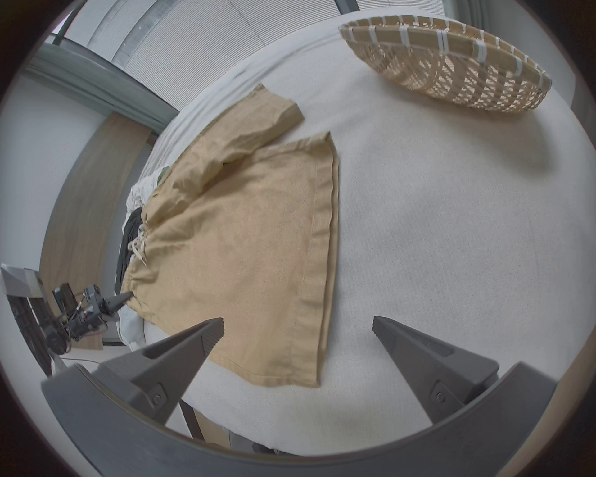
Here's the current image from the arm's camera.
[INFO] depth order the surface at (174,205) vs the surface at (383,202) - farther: the surface at (174,205)
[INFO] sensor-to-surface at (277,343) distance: 13.2 cm
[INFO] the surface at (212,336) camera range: 7.4 cm
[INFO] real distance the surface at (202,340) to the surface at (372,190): 15.1 cm
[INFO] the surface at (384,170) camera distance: 11.9 cm
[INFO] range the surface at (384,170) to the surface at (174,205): 32.6 cm
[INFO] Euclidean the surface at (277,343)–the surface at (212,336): 7.7 cm
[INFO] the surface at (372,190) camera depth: 12.1 cm
